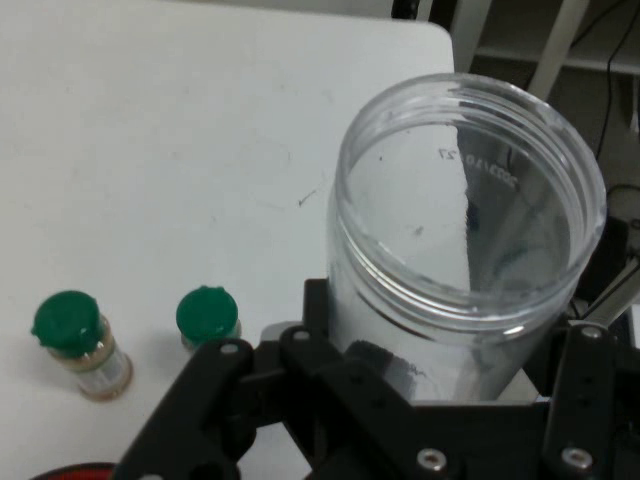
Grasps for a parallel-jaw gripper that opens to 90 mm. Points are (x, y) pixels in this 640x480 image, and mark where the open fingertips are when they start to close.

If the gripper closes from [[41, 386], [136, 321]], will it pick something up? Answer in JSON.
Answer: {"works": true}

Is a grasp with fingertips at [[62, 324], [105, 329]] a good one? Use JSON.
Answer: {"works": false, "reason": "too_narrow"}

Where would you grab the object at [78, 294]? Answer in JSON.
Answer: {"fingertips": [[33, 368], [122, 310]]}

